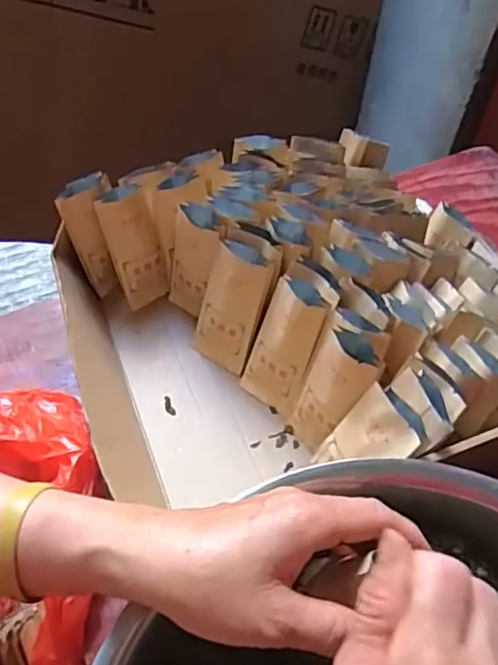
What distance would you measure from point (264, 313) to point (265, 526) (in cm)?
21.4

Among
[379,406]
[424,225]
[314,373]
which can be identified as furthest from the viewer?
[424,225]

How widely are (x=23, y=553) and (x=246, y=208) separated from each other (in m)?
0.302

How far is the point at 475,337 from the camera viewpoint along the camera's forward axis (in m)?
0.437

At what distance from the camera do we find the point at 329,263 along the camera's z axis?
466mm

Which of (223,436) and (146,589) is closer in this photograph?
(146,589)

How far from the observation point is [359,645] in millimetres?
240

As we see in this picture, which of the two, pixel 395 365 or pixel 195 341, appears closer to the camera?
pixel 395 365

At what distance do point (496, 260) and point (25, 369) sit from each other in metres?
0.407

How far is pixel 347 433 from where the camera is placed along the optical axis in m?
0.425

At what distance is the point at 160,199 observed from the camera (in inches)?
19.52

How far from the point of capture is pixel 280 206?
0.492 meters

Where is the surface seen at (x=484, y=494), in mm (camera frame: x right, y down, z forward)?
(141, 96, 360)

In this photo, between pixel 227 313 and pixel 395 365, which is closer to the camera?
pixel 395 365

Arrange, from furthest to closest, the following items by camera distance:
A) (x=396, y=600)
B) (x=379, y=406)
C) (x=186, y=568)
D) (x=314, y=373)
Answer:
(x=314, y=373), (x=379, y=406), (x=186, y=568), (x=396, y=600)

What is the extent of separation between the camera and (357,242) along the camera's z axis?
1.556ft

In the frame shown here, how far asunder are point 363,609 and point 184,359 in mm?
307

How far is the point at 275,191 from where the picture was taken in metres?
0.505

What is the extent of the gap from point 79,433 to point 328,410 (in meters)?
0.178

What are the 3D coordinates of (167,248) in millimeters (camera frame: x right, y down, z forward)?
(-73, -76, 535)

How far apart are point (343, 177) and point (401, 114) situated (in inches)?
19.58

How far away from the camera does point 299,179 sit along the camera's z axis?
52.0 centimetres

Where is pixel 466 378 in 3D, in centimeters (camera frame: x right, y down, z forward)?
(14.8, 3.1, 40.8)
